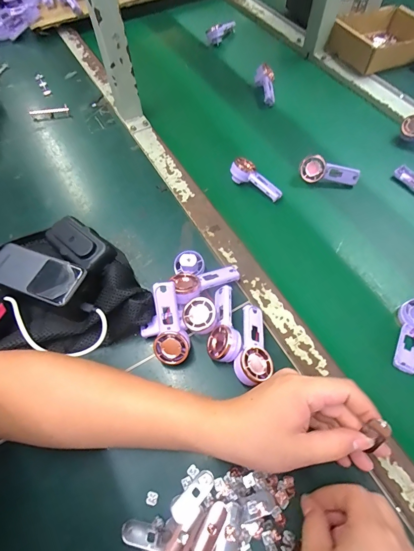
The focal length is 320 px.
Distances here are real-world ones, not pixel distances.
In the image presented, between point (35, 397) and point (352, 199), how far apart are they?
1.638ft

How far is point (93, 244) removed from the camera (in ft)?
1.327

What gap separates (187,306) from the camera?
1.242ft

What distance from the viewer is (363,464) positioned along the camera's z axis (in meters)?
0.300

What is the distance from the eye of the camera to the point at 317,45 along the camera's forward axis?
0.676m

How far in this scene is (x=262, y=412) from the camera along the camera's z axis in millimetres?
279

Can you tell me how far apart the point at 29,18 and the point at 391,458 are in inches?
42.22

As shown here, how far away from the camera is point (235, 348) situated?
355mm

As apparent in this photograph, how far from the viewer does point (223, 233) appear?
46.7 cm

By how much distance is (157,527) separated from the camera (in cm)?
30.4

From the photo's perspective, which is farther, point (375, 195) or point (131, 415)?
point (375, 195)

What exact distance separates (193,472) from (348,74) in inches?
29.95

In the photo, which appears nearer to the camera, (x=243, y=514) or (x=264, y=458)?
(x=264, y=458)

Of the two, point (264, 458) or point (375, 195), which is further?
point (375, 195)

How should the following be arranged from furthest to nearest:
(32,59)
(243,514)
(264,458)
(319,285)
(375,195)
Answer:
(32,59)
(375,195)
(319,285)
(243,514)
(264,458)

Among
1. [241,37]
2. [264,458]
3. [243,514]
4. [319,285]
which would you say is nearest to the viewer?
[264,458]

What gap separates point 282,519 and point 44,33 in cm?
98.7

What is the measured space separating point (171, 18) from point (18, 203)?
629mm

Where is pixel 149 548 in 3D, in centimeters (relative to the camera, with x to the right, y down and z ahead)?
(-5.3, 25.4, 29.6)

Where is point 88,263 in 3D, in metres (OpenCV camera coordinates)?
(-0.148, -0.015, 0.398)

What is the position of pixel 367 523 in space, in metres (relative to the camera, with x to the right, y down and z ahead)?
(0.117, 0.180, 0.231)

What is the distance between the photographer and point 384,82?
0.633 m

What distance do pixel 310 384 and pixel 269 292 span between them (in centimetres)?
15.7
